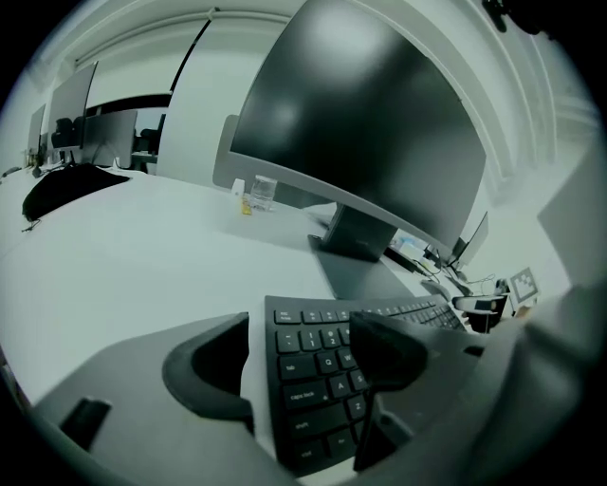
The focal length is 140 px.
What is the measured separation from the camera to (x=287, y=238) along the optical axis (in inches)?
12.02

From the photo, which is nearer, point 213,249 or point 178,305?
point 178,305

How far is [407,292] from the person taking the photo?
0.835 ft

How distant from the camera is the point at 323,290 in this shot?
0.637ft

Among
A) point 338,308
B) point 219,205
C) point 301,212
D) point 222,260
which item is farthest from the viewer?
point 301,212

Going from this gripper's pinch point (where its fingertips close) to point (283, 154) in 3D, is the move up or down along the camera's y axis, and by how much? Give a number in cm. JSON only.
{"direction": "up", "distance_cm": 14.8}

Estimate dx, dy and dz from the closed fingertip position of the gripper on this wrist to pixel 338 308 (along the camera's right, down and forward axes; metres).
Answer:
(0.031, 0.018, 0.036)

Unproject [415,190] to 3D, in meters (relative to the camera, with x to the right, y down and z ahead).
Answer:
(0.183, -0.084, 0.189)

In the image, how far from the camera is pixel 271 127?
4.87 inches

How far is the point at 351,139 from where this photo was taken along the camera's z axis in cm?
14.2

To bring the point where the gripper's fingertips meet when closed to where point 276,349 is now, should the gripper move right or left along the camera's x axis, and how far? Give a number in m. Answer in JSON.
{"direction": "left", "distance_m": 0.027}

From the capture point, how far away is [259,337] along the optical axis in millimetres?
111

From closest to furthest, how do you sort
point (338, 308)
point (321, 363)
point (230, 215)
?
point (321, 363) < point (338, 308) < point (230, 215)

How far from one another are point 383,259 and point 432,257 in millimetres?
433

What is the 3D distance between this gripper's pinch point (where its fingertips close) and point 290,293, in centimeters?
6.6

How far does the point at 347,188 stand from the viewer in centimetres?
16.8

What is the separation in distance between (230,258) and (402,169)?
278mm

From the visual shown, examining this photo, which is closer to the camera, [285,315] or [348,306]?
[285,315]

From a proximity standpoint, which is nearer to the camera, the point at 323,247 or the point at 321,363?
the point at 321,363

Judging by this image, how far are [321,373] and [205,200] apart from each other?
426 millimetres

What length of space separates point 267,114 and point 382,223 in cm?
29.0

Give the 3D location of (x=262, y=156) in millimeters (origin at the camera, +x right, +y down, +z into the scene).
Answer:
(-42, -91, 135)

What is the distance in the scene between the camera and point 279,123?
0.123m

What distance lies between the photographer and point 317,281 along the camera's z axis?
20.9cm

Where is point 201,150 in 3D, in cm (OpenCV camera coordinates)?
(-36.3, -33.1, 40.1)

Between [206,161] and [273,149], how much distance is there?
47.0cm

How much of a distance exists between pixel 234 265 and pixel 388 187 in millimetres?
238
